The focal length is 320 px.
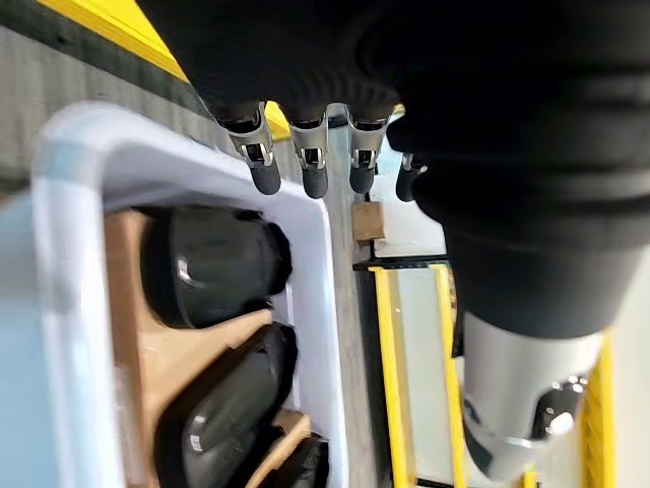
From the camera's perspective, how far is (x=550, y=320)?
0.188 ft

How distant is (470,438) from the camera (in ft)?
0.278

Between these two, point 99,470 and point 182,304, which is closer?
point 99,470

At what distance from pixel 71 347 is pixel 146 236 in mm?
125

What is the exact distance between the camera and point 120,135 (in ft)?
0.617

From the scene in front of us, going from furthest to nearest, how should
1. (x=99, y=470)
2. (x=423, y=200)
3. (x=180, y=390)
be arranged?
(x=180, y=390), (x=99, y=470), (x=423, y=200)

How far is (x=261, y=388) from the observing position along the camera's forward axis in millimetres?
416

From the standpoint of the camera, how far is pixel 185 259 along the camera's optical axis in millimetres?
302

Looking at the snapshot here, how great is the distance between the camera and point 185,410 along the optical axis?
0.282 meters

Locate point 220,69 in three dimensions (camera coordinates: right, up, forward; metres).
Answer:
(-0.027, 0.046, 0.077)

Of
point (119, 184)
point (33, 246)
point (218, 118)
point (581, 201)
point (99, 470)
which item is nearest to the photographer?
point (581, 201)

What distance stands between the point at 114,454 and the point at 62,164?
148 mm

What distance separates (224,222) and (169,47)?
29.3cm

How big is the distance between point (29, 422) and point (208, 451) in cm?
17.4

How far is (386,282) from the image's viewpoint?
5.036ft

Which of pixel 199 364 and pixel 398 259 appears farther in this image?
pixel 398 259

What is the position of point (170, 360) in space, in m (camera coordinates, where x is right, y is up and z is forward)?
(-0.149, -0.090, 0.293)

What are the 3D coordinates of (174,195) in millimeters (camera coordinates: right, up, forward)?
(-145, 61, 293)

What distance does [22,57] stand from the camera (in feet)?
1.612

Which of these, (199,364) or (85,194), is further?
(199,364)

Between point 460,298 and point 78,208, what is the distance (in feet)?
0.597

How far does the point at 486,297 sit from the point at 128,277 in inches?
10.75

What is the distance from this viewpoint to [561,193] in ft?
0.156
